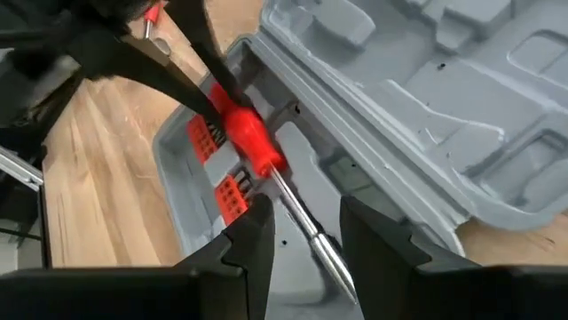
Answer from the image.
Would you say pixel (34, 130) lies more than 240 mm from where the camera is? Write 1 for yes and 0 for no. 1
Would you say pixel (404, 52) lies more than 98 mm from where the camera is? Write 1 for yes and 0 for no. 1
Would you say pixel (197, 183) lies more than 400 mm from where the camera is? Write 1 for yes and 0 for no. 0
Would you say pixel (158, 33) lies more than 200 mm from where the camera is? Write 1 for yes and 0 for no. 1
Would you say pixel (465, 50) lies more than 300 mm from where the camera is? Write 1 for yes and 0 for no. 0
